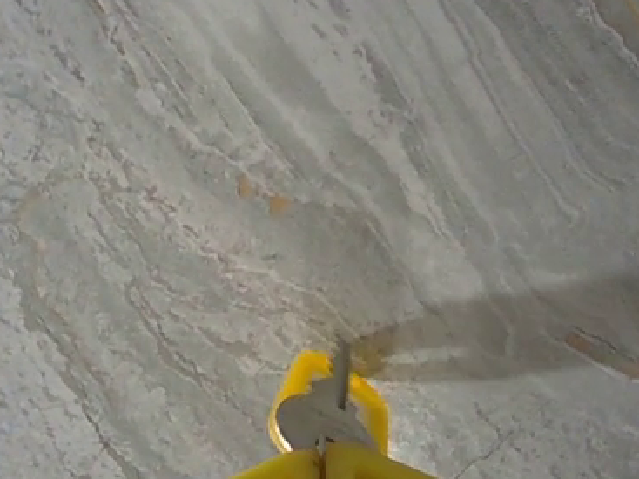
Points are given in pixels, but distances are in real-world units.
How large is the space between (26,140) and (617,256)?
0.400 feet

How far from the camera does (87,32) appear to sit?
0.432 ft

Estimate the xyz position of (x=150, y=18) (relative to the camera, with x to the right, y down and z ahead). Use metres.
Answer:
(-0.032, -0.042, 0.129)

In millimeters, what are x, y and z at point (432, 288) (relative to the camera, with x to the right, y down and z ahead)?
(23, 10, 140)

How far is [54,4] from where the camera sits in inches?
5.14

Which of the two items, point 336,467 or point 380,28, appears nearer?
point 336,467

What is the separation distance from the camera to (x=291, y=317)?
0.147 metres

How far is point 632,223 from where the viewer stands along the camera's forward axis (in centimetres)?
13.0

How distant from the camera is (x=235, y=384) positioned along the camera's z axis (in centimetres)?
15.4

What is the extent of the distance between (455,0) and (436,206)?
0.039 meters

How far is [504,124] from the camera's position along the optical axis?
0.417 feet

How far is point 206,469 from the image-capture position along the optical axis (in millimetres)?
163

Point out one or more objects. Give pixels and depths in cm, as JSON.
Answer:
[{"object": "small silver key", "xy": [316, 417], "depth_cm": 10.3}]

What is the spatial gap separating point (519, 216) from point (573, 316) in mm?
24

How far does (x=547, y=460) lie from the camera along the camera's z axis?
0.150m

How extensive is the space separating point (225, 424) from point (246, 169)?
6.1cm

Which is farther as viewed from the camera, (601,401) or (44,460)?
(44,460)

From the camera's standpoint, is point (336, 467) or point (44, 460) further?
point (44, 460)
